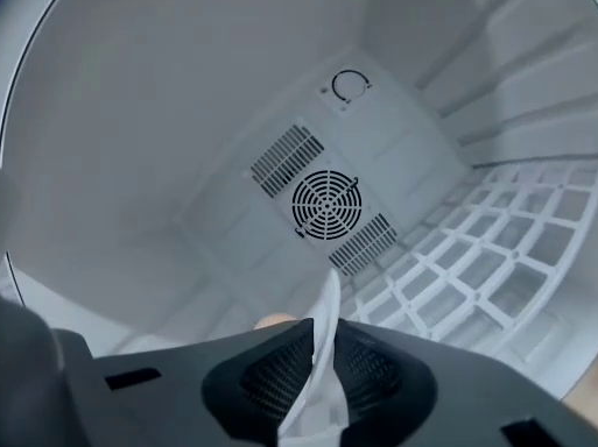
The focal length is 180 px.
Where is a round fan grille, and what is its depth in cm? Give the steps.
Location: (325, 204)
Edge pixels: (326, 169), (326, 240)
Span in pixels = 240 - 169 = 71 px
True span ≈ 8.5 cm
Depth = focal length × true span / span in pixels = 180 × 8.5 / 71 = 21.5 cm
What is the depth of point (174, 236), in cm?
19.5
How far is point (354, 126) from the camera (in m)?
0.186
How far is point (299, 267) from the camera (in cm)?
22.5
